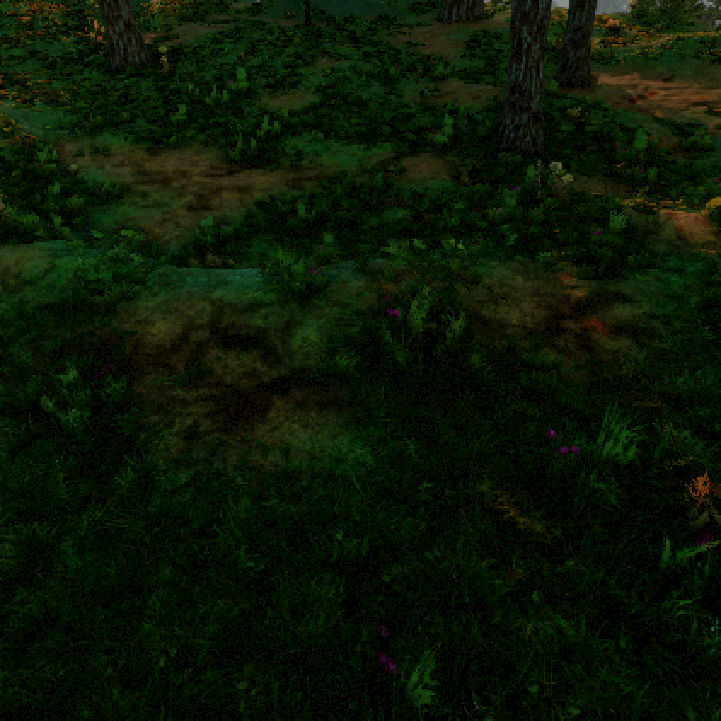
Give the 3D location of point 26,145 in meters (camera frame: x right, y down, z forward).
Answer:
(-7.28, -4.68, 11.01)

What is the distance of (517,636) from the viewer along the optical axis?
2612 millimetres

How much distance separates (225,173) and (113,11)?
23.2 feet

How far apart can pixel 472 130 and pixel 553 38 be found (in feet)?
29.8

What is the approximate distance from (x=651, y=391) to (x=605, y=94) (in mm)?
11947

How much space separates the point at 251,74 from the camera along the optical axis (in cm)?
1340

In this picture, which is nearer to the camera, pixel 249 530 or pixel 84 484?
pixel 249 530

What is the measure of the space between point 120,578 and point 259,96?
12181 mm

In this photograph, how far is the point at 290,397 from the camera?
3.89 meters

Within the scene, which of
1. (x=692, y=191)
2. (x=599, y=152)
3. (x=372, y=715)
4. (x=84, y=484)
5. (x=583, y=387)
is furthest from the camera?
(x=599, y=152)

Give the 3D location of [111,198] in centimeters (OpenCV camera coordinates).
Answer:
(-444, -290, 922)

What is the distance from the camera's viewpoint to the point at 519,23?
842cm

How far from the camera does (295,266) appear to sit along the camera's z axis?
4.56 meters

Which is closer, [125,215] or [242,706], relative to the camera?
[242,706]

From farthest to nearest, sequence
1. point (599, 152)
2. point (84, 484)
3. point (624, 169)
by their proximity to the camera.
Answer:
point (599, 152)
point (624, 169)
point (84, 484)

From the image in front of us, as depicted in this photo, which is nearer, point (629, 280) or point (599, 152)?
point (629, 280)

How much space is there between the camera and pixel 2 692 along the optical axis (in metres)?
2.47

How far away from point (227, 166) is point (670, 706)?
1036 centimetres

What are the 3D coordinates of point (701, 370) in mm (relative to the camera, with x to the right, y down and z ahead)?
(2332, 46, 3929)

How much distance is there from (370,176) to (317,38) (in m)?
9.19

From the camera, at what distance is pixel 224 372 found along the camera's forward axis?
13.4 ft

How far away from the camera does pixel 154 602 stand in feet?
9.15

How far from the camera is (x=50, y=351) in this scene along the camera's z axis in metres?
4.36
